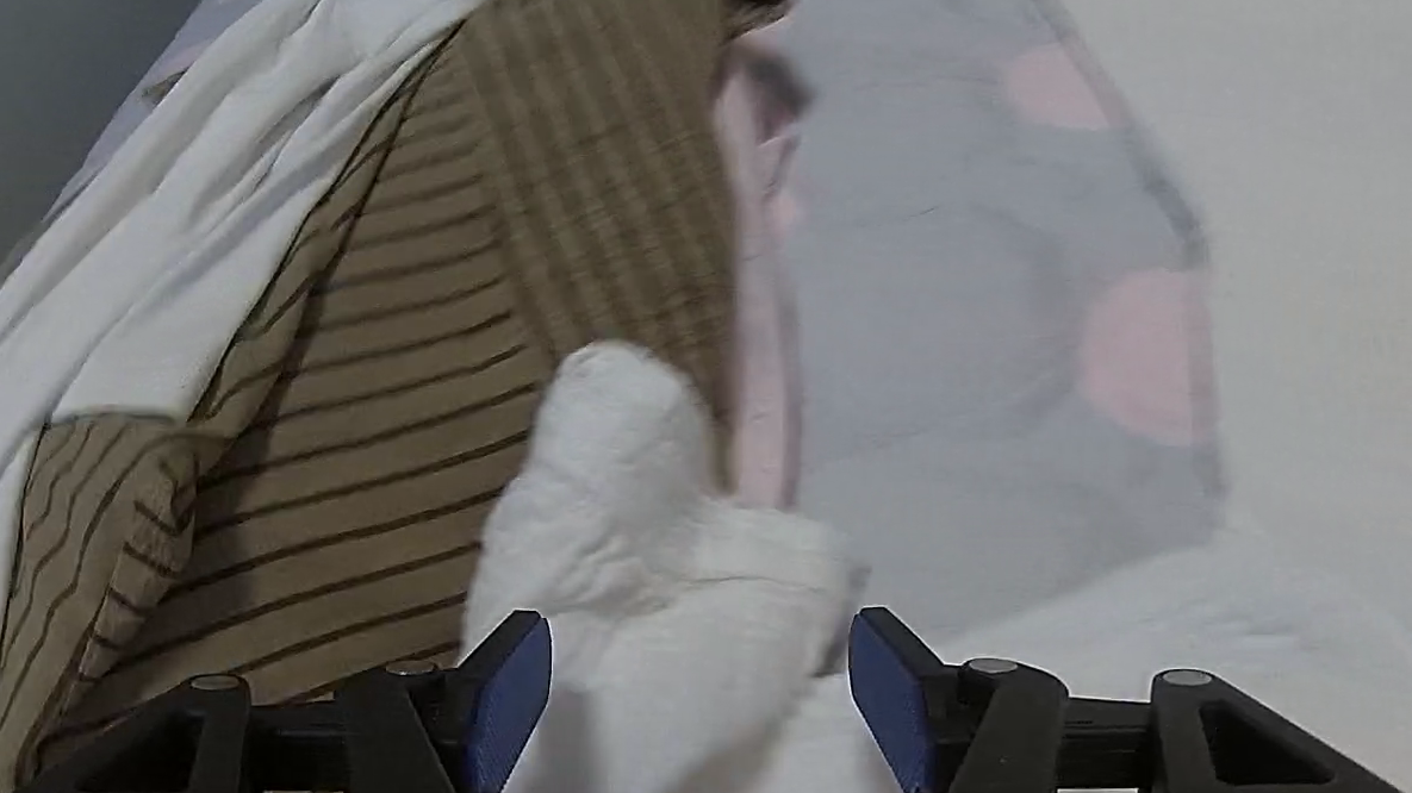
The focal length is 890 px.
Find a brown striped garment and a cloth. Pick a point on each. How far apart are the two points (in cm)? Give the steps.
Brown striped garment: at (537, 200), depth ≈ 25.5 cm
Cloth: at (690, 609), depth ≈ 20.2 cm
Offset across the image ≈ 11.8 cm
Depth offset = 25.5 - 20.2 = 5.3 cm
Straight-line distance = sqrt(offset across the image^2 + depth offset^2) = sqrt(11.8^2 + 5.3^2) = 12.9 cm
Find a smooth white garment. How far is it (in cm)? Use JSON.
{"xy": [120, 313], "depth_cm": 20.2}
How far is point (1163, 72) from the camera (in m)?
0.35
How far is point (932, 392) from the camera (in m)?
0.29
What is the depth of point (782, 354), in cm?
31.3
